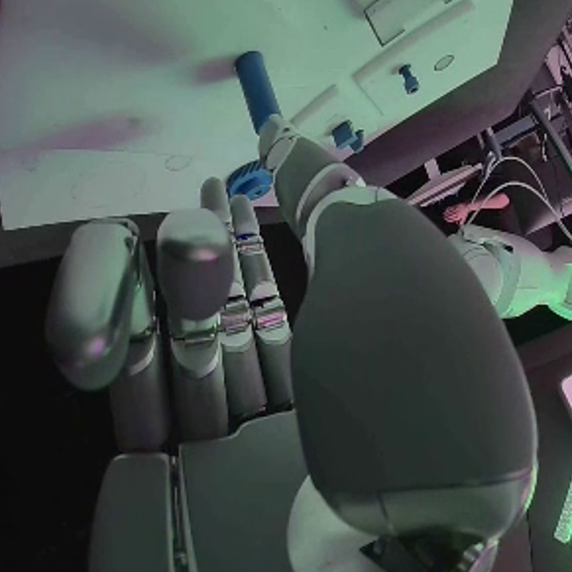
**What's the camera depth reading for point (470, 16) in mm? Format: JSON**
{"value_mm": 137}

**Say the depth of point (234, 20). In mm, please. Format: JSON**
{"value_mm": 109}

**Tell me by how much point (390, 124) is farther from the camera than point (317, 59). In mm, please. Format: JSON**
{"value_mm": 150}

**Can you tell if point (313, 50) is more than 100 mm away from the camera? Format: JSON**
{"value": true}

